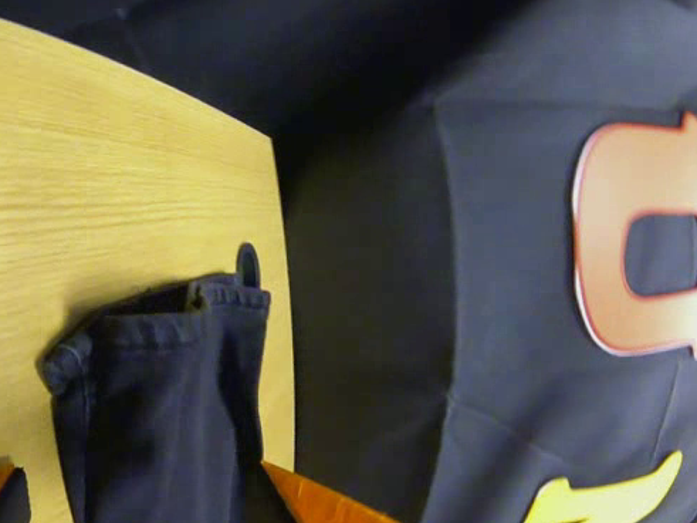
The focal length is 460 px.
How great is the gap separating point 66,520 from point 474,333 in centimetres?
40.7

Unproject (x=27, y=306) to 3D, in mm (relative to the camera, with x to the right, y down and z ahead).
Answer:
(-104, 16, 121)

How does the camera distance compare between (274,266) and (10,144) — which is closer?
(10,144)

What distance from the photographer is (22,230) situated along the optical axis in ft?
0.398

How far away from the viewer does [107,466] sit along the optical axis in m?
0.134

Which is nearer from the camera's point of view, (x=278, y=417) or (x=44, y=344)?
(x=44, y=344)

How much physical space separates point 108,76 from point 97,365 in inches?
6.13

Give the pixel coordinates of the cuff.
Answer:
(169, 317)

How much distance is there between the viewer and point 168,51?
45.5 centimetres

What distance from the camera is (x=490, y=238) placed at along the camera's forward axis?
0.444 meters

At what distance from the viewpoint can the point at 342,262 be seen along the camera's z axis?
0.469 meters

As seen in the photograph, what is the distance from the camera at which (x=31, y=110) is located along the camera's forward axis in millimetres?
129

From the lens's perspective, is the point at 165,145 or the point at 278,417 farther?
the point at 278,417

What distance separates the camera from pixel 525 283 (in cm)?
44.7

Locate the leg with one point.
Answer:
[162, 452]

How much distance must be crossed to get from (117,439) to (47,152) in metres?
0.127

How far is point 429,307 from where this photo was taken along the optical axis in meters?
0.457

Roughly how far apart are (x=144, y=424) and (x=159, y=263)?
104 mm

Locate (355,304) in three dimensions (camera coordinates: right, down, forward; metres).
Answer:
(0.008, 0.050, 0.473)
